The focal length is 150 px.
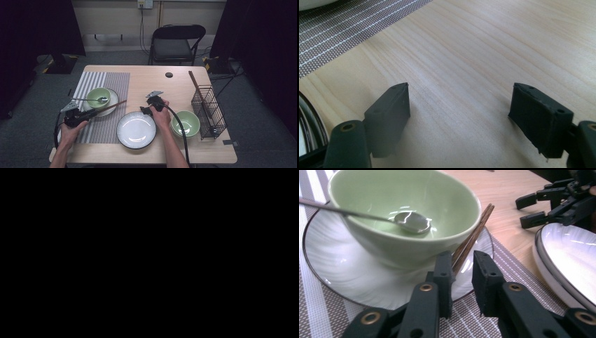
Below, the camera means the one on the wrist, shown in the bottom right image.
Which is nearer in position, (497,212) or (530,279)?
(530,279)

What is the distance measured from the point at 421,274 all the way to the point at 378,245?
67 millimetres

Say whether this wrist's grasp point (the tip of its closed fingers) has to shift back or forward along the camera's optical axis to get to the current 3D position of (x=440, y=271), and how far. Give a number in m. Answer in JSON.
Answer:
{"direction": "back", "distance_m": 0.035}

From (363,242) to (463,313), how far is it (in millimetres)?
107

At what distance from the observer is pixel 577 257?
0.247m

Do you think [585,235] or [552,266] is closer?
[552,266]

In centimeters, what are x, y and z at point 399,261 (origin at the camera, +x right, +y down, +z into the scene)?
(-3.7, 0.6, 11.7)

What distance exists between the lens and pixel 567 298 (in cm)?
15.8

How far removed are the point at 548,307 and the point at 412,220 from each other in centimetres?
18.9

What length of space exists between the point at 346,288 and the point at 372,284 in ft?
0.074

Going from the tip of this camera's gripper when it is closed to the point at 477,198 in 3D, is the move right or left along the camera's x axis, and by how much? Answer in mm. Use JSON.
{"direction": "right", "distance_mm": 20}

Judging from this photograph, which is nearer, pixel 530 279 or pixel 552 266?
pixel 552 266

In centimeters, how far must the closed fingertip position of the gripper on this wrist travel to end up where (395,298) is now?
6.8

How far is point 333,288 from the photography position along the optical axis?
0.105 m

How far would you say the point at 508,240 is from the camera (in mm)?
247

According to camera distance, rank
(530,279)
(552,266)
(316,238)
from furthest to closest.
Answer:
(530,279) > (552,266) > (316,238)

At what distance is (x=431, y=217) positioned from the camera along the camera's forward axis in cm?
19.6

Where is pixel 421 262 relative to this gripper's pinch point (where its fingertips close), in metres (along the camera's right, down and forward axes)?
(-0.031, -0.001, 0.008)

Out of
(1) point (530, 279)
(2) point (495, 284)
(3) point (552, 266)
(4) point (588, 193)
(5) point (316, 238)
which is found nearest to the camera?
(2) point (495, 284)

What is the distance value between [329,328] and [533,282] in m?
0.217

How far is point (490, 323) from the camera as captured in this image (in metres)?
0.146

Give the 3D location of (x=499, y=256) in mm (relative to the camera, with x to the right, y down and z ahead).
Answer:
(73, 5, 213)

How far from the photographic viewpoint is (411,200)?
189 mm

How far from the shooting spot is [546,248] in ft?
0.598

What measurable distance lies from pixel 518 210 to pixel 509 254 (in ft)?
0.518

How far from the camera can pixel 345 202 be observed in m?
0.119

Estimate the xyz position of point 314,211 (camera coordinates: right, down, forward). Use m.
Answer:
(-0.165, -0.052, 0.185)
